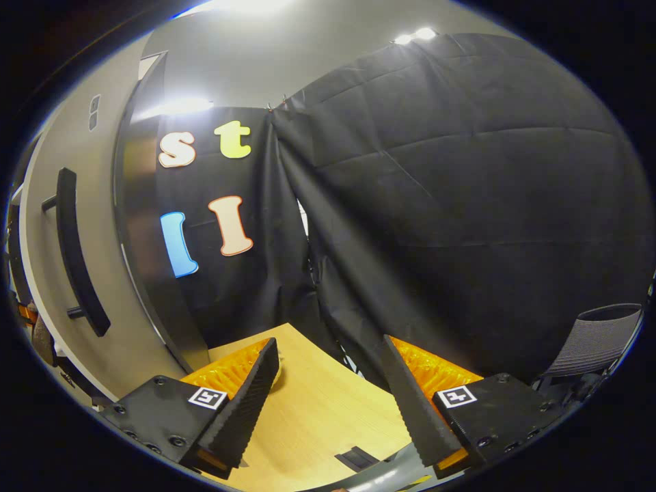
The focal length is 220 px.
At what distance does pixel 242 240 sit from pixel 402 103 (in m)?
0.950

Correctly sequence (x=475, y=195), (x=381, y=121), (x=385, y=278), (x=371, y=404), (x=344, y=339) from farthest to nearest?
(x=344, y=339)
(x=385, y=278)
(x=381, y=121)
(x=475, y=195)
(x=371, y=404)

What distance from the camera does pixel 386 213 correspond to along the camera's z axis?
72.0cm

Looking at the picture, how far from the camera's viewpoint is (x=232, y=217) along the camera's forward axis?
962 mm

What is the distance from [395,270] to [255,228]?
71.8 cm

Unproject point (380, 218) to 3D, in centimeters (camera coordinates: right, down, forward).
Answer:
(18.5, -11.1, 74.6)

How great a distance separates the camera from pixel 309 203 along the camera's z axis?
989mm

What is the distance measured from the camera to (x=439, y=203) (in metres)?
0.573

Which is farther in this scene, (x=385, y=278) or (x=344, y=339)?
(x=344, y=339)

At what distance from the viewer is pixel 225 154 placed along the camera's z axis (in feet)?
3.057

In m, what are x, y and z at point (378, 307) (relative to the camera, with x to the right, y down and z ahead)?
(0.203, 0.276, 0.818)

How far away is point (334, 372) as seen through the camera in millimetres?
582

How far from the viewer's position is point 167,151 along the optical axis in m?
0.703

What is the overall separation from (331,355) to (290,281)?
0.526m

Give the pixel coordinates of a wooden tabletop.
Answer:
(315, 417)

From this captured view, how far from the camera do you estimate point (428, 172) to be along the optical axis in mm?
569

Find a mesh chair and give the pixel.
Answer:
(595, 338)

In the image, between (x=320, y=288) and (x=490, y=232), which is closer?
(x=490, y=232)

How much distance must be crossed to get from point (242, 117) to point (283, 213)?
722 mm
